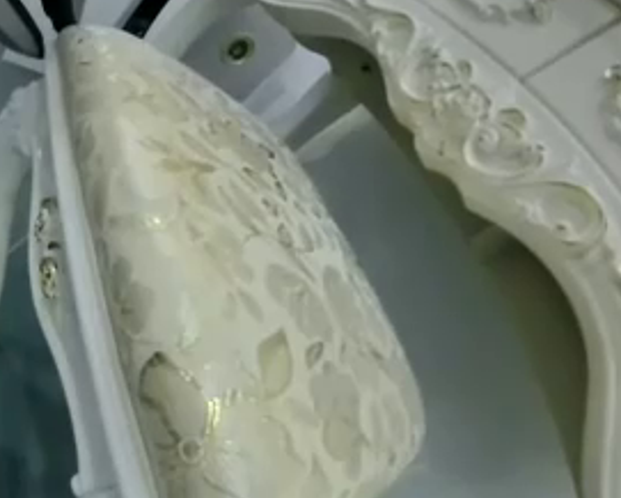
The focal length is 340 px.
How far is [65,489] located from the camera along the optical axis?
295 millimetres

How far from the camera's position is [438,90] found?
276 millimetres

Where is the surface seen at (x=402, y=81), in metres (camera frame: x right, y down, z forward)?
(0.076, -0.135, 0.296)

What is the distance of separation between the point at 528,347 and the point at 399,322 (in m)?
0.22

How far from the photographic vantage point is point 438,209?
0.68 metres

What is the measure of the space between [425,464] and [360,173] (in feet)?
1.93

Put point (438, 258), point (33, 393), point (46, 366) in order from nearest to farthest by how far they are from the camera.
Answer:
1. point (33, 393)
2. point (46, 366)
3. point (438, 258)

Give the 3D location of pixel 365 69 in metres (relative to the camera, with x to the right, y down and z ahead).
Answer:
(0.112, -0.339, 0.694)

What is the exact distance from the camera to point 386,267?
0.70 m

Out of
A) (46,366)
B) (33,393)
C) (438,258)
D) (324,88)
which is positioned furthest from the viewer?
(324,88)

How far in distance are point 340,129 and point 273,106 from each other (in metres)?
0.24

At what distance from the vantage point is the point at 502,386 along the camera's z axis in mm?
532

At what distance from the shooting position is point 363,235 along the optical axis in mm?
748

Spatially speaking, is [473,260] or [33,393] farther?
[473,260]

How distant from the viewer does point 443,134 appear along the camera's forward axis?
26.7 cm

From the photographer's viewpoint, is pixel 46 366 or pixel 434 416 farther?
pixel 434 416

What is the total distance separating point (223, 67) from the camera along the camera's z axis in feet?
2.60

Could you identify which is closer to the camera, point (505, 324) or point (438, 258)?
point (505, 324)

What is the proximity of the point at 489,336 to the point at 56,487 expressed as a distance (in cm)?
70.6

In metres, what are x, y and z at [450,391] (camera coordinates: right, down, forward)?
(0.253, 0.227, 0.573)

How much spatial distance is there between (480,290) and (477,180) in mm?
409

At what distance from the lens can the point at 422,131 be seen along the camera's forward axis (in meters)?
0.28

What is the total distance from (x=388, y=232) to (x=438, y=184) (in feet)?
0.42
